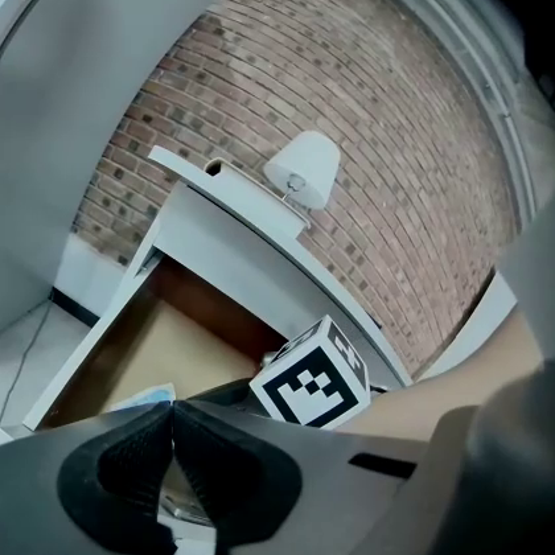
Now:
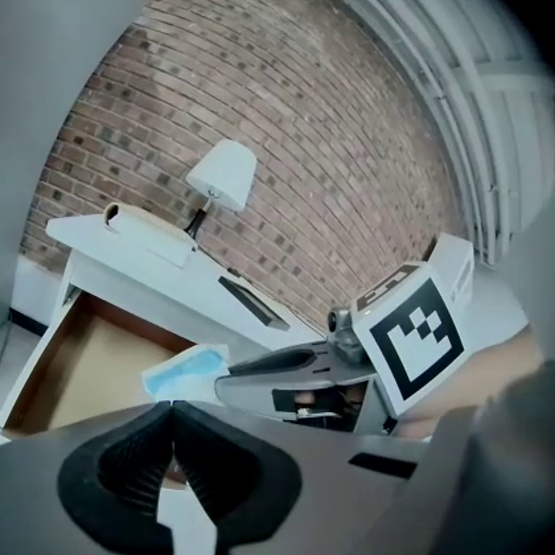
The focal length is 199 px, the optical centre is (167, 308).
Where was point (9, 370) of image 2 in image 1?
[43, 351]
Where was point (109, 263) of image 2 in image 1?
[236, 210]
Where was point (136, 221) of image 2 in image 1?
[243, 182]
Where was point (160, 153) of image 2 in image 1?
[234, 140]
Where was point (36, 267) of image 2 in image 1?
[86, 248]
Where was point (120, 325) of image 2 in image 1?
[189, 314]
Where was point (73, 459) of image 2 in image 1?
on the gripper
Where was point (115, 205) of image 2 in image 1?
[219, 161]
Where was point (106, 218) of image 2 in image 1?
[205, 176]
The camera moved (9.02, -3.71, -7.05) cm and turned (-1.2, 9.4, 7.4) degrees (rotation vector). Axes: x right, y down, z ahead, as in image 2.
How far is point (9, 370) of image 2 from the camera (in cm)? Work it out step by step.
Match in image 1: (43, 351)
Lens distortion: too large to triangulate
Depth by eye ≈ 69.8 cm
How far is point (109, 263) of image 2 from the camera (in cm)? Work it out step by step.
Match in image 1: (236, 210)
Lens distortion: too large to triangulate
Depth by eye ≈ 22.7 cm
